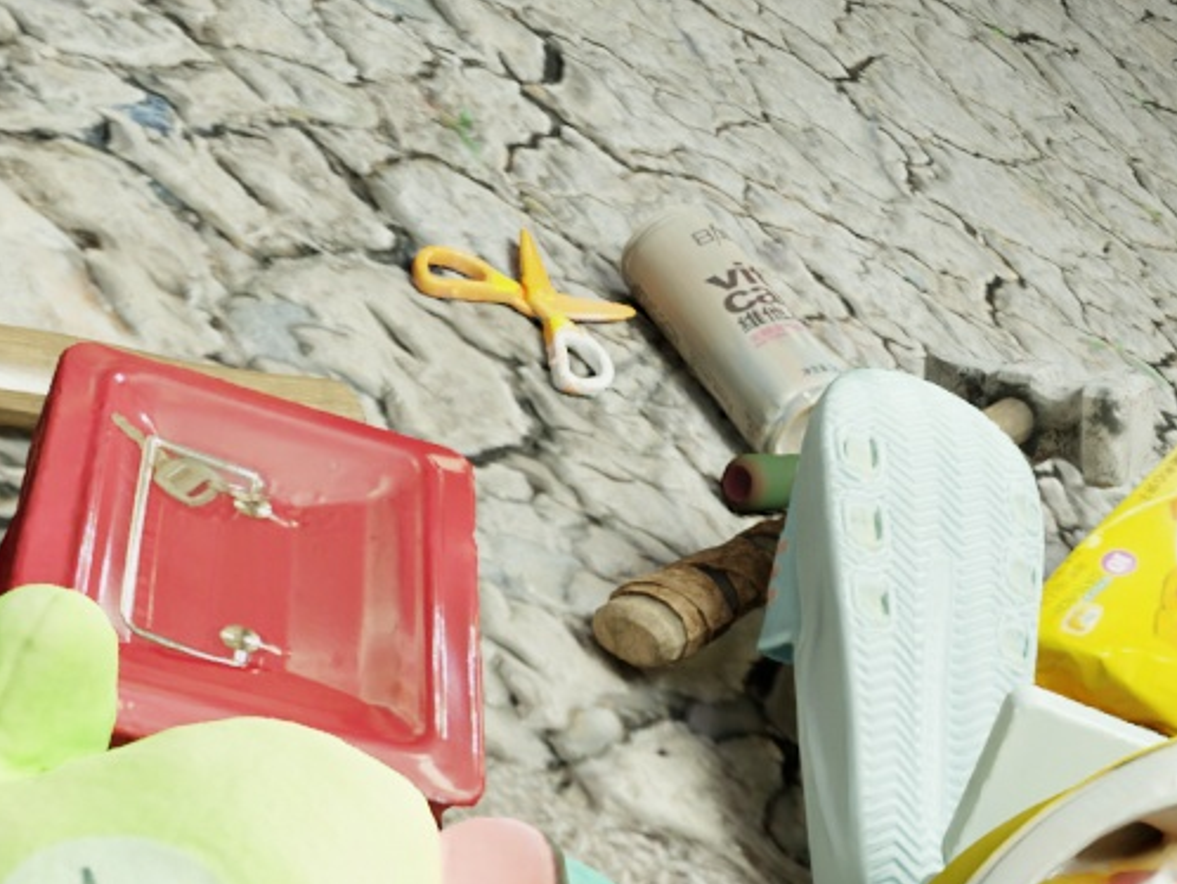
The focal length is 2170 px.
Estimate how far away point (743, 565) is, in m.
0.869
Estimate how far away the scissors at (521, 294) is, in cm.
95.3
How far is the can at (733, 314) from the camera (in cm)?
99.9
